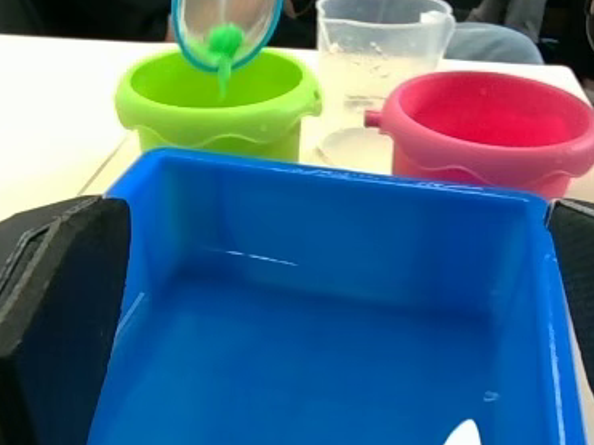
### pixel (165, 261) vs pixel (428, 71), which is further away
pixel (428, 71)

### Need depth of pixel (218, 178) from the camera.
307 millimeters

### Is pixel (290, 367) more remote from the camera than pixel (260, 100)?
no

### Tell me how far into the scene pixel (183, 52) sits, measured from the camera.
375 millimeters

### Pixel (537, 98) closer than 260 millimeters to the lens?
no

